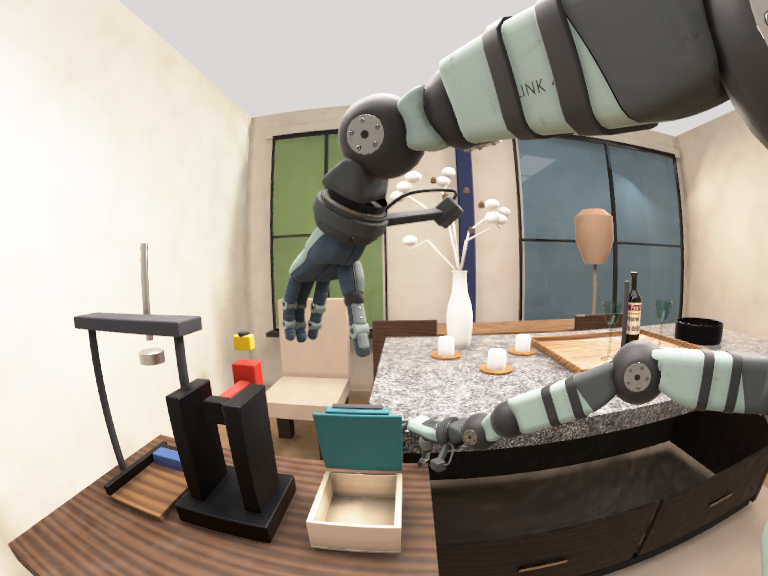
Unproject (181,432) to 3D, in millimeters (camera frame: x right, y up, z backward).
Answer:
(-319, -228, -434)

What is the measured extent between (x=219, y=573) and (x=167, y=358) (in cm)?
200.1

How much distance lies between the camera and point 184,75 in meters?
1.861

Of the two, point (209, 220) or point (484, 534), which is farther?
point (209, 220)

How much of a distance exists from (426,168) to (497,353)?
2352 millimetres

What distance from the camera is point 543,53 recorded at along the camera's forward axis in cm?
10.4

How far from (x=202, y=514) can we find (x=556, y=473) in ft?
6.599

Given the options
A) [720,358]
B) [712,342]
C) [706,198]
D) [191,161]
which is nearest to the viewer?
[720,358]

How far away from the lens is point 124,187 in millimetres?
1486

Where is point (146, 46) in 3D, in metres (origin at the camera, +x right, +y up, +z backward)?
(-1.511, 1.537, -1.382)

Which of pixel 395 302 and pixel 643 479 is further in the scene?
pixel 395 302

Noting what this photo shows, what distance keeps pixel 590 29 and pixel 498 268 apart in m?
3.153

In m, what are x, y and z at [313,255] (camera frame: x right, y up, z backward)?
(-0.061, 0.028, -0.286)

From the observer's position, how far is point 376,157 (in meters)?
0.229

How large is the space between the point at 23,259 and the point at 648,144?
5.201 meters

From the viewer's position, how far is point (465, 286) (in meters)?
1.468

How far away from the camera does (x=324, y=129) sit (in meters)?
3.027

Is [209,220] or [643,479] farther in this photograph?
[209,220]

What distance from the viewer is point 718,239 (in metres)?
2.349

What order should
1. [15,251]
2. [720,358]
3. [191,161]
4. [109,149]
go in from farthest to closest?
[191,161] > [109,149] > [15,251] > [720,358]

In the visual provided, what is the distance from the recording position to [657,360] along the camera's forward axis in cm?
32.8

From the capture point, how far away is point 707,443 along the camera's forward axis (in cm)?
124.3

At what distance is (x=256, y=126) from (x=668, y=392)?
3745mm
